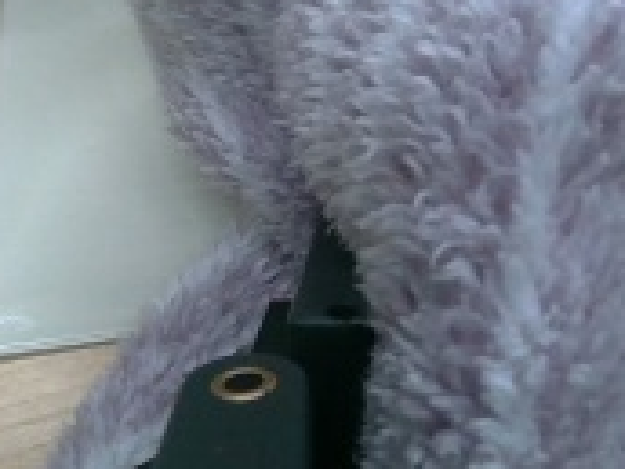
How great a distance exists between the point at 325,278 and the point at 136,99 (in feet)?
0.253

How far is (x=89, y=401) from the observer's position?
0.104 meters

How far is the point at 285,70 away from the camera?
8.6 centimetres

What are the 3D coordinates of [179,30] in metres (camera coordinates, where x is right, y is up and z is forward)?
(-0.016, 0.025, 0.098)

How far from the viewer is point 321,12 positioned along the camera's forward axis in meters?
0.081

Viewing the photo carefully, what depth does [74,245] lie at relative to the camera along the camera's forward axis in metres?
0.130

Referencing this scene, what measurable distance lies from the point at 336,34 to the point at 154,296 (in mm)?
46

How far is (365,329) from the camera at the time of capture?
0.251 ft

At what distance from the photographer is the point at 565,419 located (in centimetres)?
6.5

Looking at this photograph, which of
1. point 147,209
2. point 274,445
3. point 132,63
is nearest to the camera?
point 274,445

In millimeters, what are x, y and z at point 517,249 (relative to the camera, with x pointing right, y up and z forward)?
(18, -1, 67)

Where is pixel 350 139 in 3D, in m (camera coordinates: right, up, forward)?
(0.004, 0.009, 0.077)

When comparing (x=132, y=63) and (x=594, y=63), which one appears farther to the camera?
(x=132, y=63)

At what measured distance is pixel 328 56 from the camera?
79 millimetres

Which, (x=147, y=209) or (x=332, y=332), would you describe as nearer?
(x=332, y=332)

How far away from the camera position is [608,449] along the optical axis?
0.214 feet

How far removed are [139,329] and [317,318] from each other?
0.035 metres

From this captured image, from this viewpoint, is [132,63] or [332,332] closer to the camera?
[332,332]

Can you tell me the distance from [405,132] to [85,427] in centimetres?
5.3

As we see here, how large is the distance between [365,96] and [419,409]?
0.030 meters

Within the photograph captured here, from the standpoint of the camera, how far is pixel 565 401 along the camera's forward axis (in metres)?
0.065

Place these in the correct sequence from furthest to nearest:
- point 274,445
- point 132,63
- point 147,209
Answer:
point 132,63
point 147,209
point 274,445

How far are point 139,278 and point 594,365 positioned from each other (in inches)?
2.68
